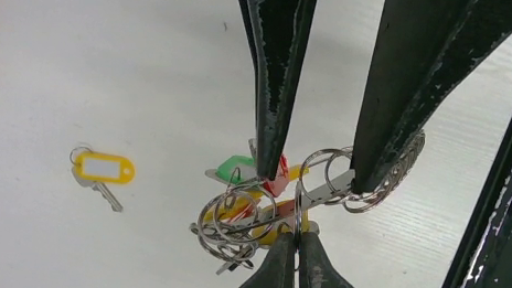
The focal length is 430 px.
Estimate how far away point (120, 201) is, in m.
0.35
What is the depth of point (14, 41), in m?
0.33
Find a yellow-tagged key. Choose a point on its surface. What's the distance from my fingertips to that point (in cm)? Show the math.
Where the fingertips would meet: pixel (296, 237), depth ≈ 14.9 cm
Yellow-tagged key: pixel (94, 166), depth ≈ 34.8 cm
Forward = object depth - fingertip depth = 34.8 - 14.9 = 19.9 cm
Right of the fingertips ≈ -16.8 cm
Down from the fingertips ≈ -3.2 cm
Distance = √(forward² + right² + down²) = √(19.9² + (-16.8)² + (-3.2)²) = 26.2 cm
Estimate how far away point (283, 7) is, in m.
0.08
